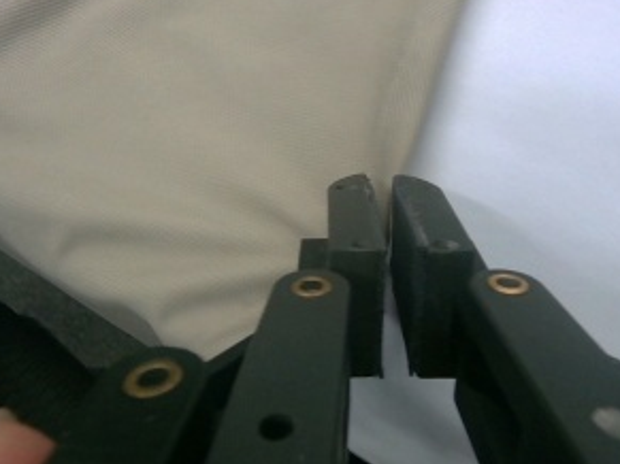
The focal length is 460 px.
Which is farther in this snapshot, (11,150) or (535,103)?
(11,150)

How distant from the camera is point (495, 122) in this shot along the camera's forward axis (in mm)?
121

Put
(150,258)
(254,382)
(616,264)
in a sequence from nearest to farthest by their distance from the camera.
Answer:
(254,382), (616,264), (150,258)

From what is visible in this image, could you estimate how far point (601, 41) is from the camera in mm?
120

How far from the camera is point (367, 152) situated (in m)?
0.13

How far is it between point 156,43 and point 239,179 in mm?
61

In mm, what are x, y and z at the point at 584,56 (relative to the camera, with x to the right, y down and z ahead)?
(75, -48, 120)

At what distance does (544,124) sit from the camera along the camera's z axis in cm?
11.7

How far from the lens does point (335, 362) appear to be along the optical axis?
0.199 feet

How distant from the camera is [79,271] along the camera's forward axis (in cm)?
14.2

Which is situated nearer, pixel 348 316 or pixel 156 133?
pixel 348 316

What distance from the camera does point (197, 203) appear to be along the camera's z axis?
0.444ft

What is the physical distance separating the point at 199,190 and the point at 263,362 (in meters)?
0.08

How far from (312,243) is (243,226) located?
0.04 m

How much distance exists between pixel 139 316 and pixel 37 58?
0.10 meters

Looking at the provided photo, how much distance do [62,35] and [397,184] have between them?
0.14 metres

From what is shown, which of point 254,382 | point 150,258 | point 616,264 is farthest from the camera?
point 150,258

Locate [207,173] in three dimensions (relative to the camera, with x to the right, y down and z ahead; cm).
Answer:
(-3.0, -1.7, 13.7)

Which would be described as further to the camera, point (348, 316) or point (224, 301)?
point (224, 301)

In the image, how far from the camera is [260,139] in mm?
136

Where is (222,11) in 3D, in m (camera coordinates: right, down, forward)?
(-0.028, -0.072, 0.152)

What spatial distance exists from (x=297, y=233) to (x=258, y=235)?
0.035 feet

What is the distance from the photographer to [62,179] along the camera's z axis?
150 millimetres
